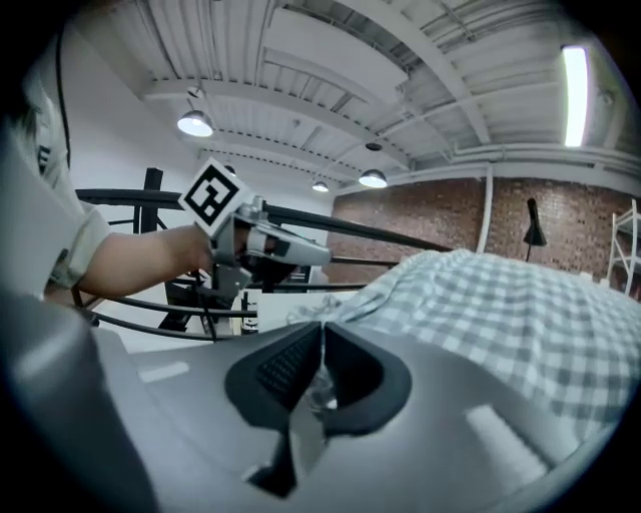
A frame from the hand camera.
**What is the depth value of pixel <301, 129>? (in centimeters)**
288.9 cm

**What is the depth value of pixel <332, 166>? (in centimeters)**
439.4 cm

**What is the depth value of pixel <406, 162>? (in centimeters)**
301.5 cm

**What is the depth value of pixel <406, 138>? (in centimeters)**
239.7 cm

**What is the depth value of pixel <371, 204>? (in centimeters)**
452.7 cm

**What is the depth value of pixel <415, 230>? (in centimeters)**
305.5 cm

